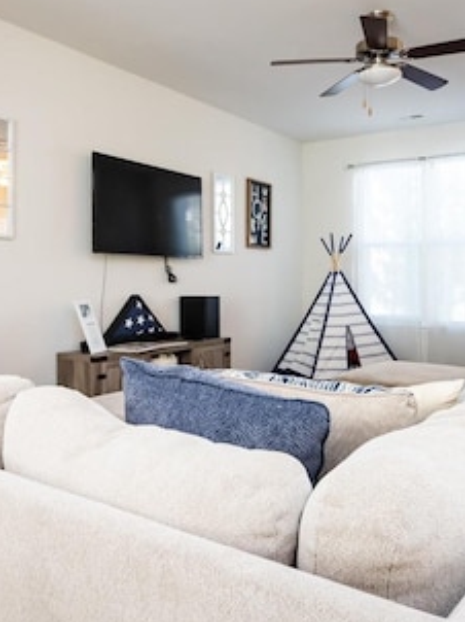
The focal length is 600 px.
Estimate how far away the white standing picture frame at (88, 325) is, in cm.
380.7
